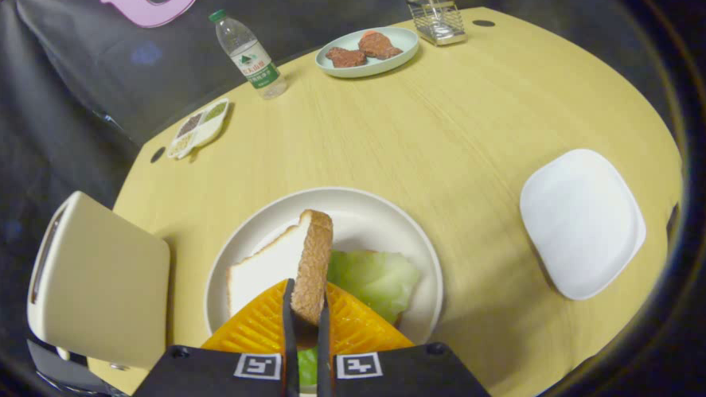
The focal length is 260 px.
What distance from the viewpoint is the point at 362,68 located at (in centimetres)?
37.8

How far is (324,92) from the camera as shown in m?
0.420

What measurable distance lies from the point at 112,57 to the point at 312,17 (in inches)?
26.16

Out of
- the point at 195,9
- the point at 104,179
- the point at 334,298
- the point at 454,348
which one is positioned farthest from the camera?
the point at 104,179

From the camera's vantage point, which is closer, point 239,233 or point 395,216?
point 395,216

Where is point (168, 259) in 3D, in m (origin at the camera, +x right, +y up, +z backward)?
(-0.235, -0.097, -0.270)

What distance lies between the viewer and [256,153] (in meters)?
0.369

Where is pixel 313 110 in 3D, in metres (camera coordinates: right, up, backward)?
(-0.061, 0.163, -0.394)

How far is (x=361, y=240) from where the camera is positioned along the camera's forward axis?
0.226 metres

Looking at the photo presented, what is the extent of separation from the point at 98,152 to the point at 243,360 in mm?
977

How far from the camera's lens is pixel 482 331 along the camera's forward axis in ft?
0.498

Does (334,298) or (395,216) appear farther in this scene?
(395,216)

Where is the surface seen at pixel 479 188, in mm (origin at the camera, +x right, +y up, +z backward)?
(119, 8, -225)

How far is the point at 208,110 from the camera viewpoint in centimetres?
52.4

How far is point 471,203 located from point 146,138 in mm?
1006

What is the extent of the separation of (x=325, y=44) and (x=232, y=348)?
82.0 cm

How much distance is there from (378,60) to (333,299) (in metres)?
0.470

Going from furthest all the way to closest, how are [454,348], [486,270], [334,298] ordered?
[486,270]
[454,348]
[334,298]

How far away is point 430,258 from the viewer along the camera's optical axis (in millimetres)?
185

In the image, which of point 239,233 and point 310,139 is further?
point 310,139

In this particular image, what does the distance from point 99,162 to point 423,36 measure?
1047 mm

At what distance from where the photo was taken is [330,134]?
0.339 metres

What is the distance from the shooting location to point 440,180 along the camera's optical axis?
0.803ft
